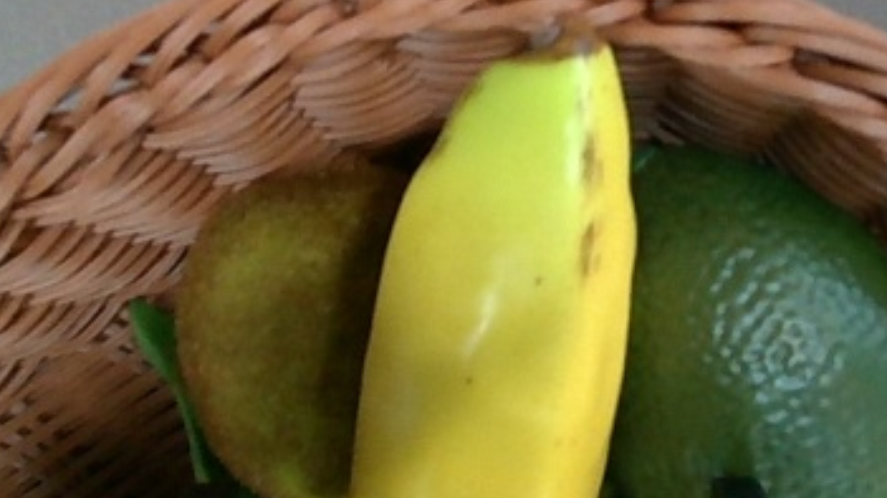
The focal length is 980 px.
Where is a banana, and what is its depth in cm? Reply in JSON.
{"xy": [501, 297], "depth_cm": 13.3}
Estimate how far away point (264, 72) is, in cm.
14.9
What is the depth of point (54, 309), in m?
0.19
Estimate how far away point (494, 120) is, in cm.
13.7
